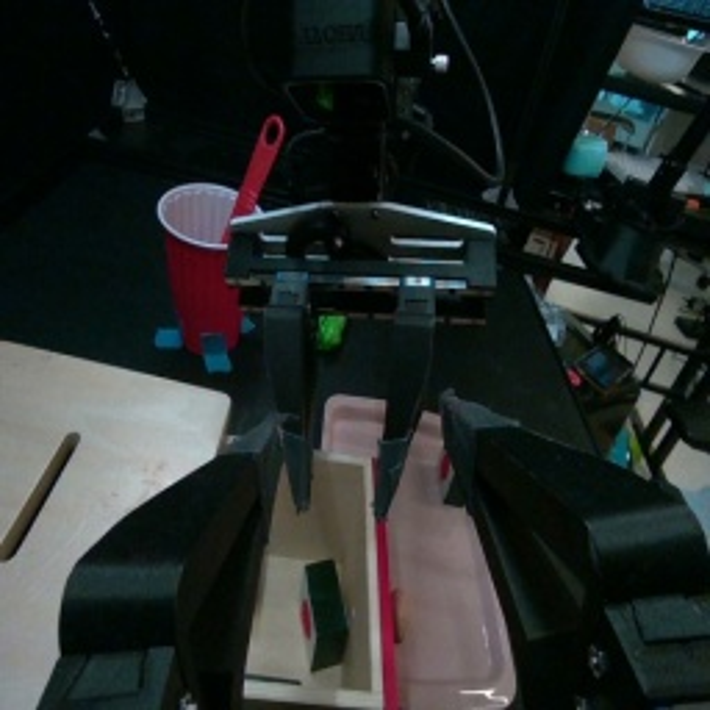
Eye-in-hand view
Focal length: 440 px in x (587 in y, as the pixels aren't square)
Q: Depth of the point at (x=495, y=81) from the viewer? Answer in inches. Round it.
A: 33 inches.
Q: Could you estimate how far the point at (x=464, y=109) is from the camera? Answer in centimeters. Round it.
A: 86 centimeters.
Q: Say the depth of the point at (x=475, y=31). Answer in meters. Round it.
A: 0.79 meters.
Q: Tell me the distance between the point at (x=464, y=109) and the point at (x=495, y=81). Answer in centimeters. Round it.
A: 7 centimeters.
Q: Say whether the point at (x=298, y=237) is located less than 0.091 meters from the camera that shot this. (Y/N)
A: N.
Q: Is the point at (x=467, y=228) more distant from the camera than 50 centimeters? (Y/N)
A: N.
